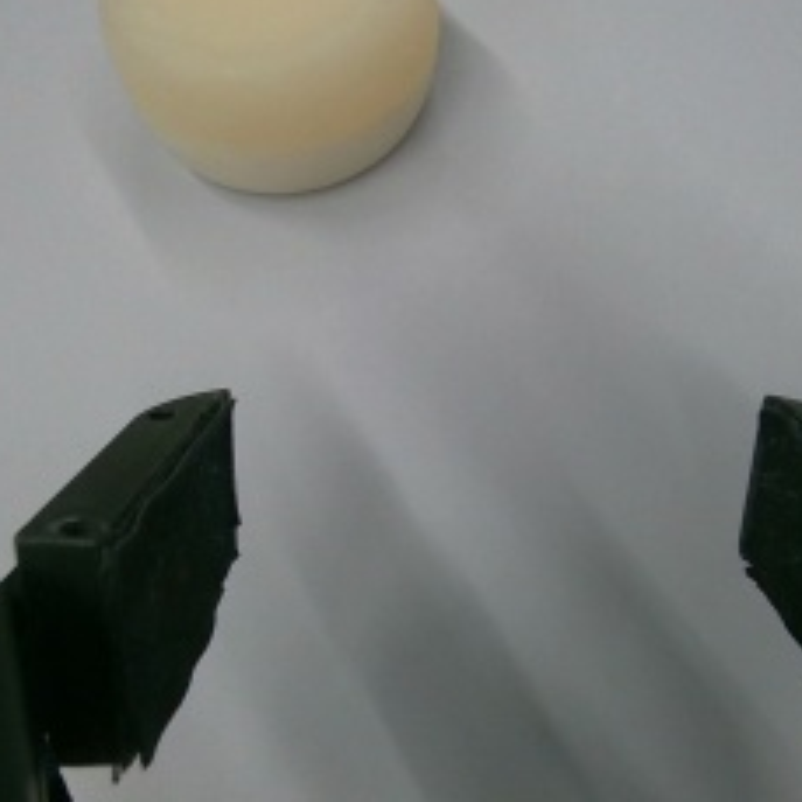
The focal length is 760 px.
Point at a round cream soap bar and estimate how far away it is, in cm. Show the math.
Position in the image: (274, 54)
Opposite edges: (120, 77), (429, 77)
Span in the image = 429 − 120 = 309 px
Real span ≈ 5.8 cm
Distance from the camera = focal length × real span ÷ span in the image = 760 × 5.8 ÷ 309 = 14.3 cm
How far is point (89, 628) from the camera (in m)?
0.063
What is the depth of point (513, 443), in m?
0.135
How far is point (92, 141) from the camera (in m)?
0.170
